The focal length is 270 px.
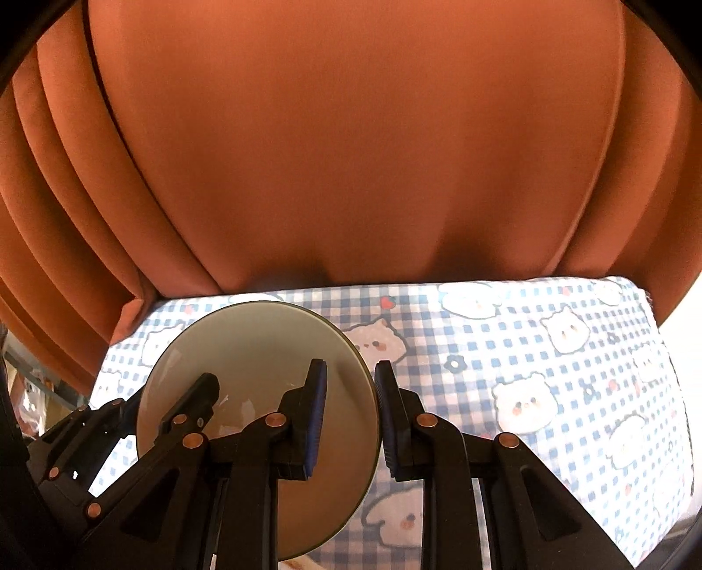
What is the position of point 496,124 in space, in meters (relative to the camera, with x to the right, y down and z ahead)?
(0.154, -0.185, 0.208)

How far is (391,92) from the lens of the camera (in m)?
0.20

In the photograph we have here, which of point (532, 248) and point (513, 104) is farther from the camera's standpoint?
point (532, 248)

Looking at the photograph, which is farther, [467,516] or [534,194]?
[534,194]

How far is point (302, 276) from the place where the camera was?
416mm

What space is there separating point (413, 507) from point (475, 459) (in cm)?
23.8

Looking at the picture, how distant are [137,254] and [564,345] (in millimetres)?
678

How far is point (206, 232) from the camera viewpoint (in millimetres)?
330

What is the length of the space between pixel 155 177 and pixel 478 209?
0.41 m

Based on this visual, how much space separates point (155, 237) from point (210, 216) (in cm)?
9.9

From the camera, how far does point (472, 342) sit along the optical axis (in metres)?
0.35

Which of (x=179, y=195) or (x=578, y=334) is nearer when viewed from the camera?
(x=179, y=195)

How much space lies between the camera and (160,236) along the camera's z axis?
31.1 centimetres

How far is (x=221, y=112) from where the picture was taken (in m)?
0.20

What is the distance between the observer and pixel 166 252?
33.3 cm

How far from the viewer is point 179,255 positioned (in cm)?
35.0

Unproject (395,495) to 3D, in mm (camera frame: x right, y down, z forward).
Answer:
(50, 209, 232)

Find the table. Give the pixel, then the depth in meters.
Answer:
(527,351), 0.327 meters
